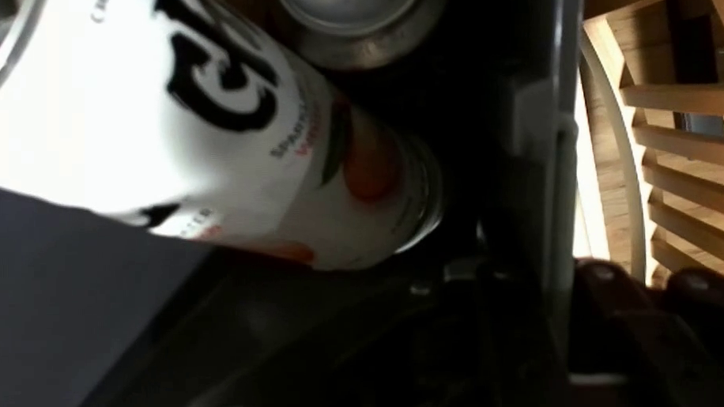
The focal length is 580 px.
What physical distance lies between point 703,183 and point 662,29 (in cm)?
73.4

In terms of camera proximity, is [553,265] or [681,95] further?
[681,95]

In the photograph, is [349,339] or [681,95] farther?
[681,95]

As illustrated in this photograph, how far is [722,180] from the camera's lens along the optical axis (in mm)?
488

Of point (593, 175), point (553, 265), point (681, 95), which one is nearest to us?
point (553, 265)

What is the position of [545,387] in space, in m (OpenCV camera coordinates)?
(0.027, 0.027, 0.083)

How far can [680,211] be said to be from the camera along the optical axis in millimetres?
592

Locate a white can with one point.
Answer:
[211,104]

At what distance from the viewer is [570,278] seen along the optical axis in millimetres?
118

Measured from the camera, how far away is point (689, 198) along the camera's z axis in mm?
538

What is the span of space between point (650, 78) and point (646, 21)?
0.114 meters

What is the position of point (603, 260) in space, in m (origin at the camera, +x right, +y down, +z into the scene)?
(0.056, 0.013, 0.131)

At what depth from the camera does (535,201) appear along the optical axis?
120mm

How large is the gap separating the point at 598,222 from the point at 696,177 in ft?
0.833

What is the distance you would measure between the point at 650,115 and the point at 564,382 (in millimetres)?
625

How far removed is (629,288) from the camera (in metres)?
0.120

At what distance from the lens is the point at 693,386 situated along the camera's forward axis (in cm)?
8.2

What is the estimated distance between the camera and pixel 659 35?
1113 millimetres
